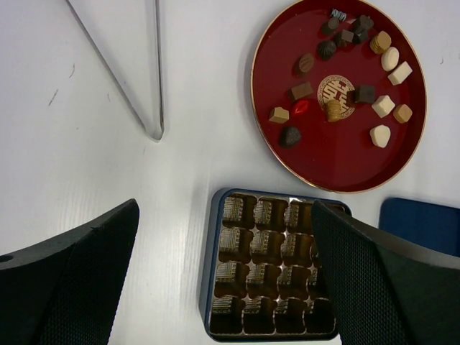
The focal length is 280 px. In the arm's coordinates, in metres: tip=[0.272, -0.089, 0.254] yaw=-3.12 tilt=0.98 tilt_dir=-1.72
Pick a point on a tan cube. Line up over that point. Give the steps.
Tan cube: at (278, 115)
Spot straight below the gripper: (183, 201)
Offset right in the image ≈ 0.129 m
Offset up in the image ≈ 0.120 m
Image right, in the arm's axes = (cos(yaw), sin(yaw)) = (cos(-3.12), sin(-3.12)) = (-1.000, -0.022)
Image up, in the arm's axes = (-sin(yaw), cos(yaw)) = (0.022, -1.000)
Move = offset right × image right + offset up × image up = 0.129 × (-1.000, -0.022) + 0.120 × (0.022, -1.000) = (-0.126, -0.123) m
Goal = tip + move = (0.272, -0.089) + (-0.126, -0.123) = (0.146, -0.212) m
Length of the move = √((-0.126)² + (-0.123)²) = 0.176 m
Already lined up (within 0.02 m)? 0.176 ≥ 0.02, so no
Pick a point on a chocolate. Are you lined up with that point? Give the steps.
Chocolate: at (326, 48)
Spot straight below the gripper: (183, 201)
Offset right in the image ≈ 0.209 m
Offset up in the image ≈ 0.230 m
Image right, in the arm's axes = (cos(yaw), sin(yaw)) = (cos(-3.12), sin(-3.12)) = (-1.000, -0.022)
Image up, in the arm's axes = (-sin(yaw), cos(yaw)) = (0.022, -1.000)
Move = offset right × image right + offset up × image up = 0.209 × (-1.000, -0.022) + 0.230 × (0.022, -1.000) = (-0.204, -0.235) m
Goal = tip + move = (0.272, -0.089) + (-0.204, -0.235) = (0.068, -0.324) m
Length of the move = √((-0.204)² + (-0.235)²) = 0.311 m
Lined up (within 0.02 m)? 0.311 ≥ 0.02, so no
